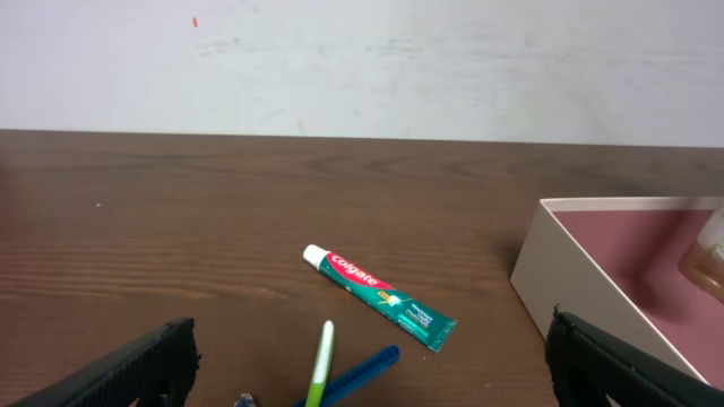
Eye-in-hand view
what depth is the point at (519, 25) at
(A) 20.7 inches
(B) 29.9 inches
A
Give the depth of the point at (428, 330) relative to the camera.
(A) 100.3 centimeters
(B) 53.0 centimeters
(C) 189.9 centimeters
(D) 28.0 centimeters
D
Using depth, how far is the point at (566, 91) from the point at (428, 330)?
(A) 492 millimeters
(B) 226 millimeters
A
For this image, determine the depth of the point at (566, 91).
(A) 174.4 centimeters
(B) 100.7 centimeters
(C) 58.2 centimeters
C
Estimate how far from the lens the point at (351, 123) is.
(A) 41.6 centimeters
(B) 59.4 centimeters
B
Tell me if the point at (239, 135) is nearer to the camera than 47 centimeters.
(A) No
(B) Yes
A
